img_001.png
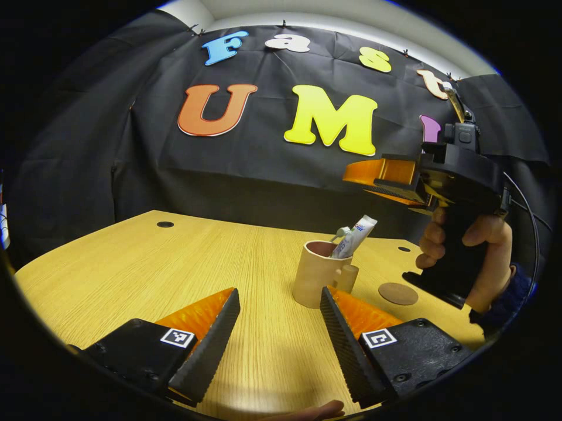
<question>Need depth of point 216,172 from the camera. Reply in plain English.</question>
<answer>The depth of point 216,172 is 23.5 in.</answer>
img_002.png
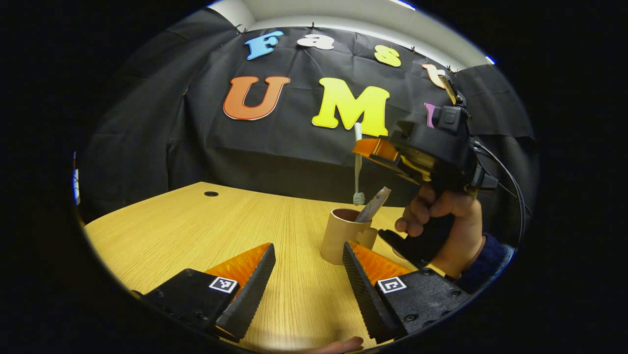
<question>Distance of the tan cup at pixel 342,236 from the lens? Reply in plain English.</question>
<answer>The image puts the tan cup at pixel 342,236 at a depth of 8.6 in.</answer>
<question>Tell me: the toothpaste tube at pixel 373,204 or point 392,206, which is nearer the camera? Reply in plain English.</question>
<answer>Looking at the toothpaste tube at pixel 373,204 and point 392,206, what sits nearer the lens is the toothpaste tube at pixel 373,204.</answer>
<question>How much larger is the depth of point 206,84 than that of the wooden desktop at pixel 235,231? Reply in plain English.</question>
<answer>Relative to the wooden desktop at pixel 235,231, point 206,84 is further back by 8.4 in.</answer>
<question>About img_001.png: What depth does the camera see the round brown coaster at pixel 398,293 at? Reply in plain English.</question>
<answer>Relative to the camera, the round brown coaster at pixel 398,293 sits at a depth of 10.7 in.</answer>
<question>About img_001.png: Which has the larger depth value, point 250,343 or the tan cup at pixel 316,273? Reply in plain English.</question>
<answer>Between point 250,343 and the tan cup at pixel 316,273, the more distant from the lens is the tan cup at pixel 316,273.</answer>
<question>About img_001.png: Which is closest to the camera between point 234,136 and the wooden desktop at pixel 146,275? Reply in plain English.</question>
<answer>Comparing point 234,136 with the wooden desktop at pixel 146,275, the nearer to the camera is the wooden desktop at pixel 146,275.</answer>
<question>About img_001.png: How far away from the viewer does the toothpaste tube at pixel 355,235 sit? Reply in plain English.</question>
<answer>Along the camera's viewing axis, the toothpaste tube at pixel 355,235 is 8.8 in out.</answer>
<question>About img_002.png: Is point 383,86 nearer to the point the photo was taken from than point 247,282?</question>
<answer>nope</answer>
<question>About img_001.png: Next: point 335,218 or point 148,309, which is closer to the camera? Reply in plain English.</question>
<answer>Point 335,218 and point 148,309 differ in depth, and the closer of them is point 148,309.</answer>
